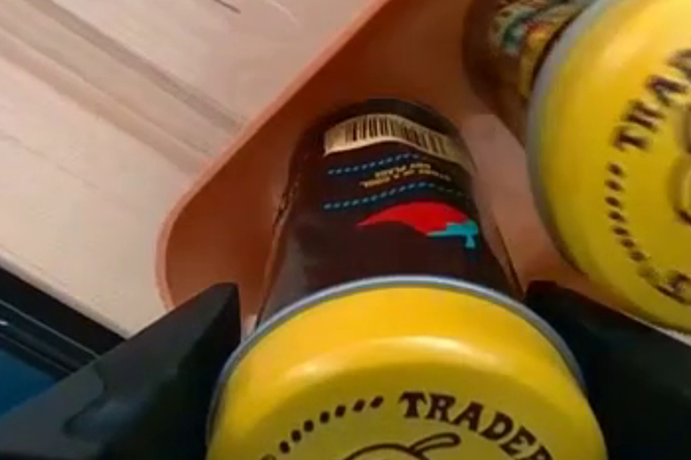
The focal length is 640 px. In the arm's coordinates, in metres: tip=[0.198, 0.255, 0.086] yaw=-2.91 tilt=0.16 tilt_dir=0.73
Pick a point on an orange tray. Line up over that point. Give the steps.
Orange tray: at (356, 46)
Going straight down, the gripper lands at: (391, 309)
Gap right in the picture ≈ -0.015 m
Gap up in the picture ≈ 0.027 m
Picture right, in the arm's axes = (cos(yaw), sin(yaw)) = (cos(-2.91), sin(-2.91)) = (-0.973, -0.230)
Picture up, in the arm's axes = (-sin(yaw), cos(yaw)) = (0.230, -0.973)
Move = gap right × picture right + gap up × picture up = -0.015 × (-0.973, -0.230) + 0.027 × (0.230, -0.973) = (0.021, -0.023) m
Target = tip + move = (0.198, 0.255) + (0.021, -0.023) = (0.219, 0.232) m
Distance to move = √(0.021² + (-0.023)²) = 0.031 m
Already lined up (within 0.02 m)? 0.031 ≥ 0.02, so no
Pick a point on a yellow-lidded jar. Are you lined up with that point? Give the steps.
Yellow-lidded jar: at (405, 419)
Going straight down, the gripper lands at: (391, 309)
Gap right in the picture ≈ 0.004 m
Gap up in the picture ≈ 0.011 m (as if seen from straight overhead; perspective puts the point's pixel below the landing spot)
Picture right, in the arm's axes = (cos(yaw), sin(yaw)) = (cos(-2.91), sin(-2.91)) = (-0.973, -0.230)
Picture up, in the arm's axes = (-sin(yaw), cos(yaw)) = (0.230, -0.973)
Move = gap right × picture right + gap up × picture up = 0.004 × (-0.973, -0.230) + 0.011 × (0.230, -0.973) = (-0.001, -0.012) m
Target = tip + move = (0.198, 0.255) + (-0.001, -0.012) = (0.197, 0.243) m
Distance to move = √((-0.001)² + (-0.012)²) = 0.012 m
Lined up (within 0.02 m)? 0.012 < 0.02, so yes
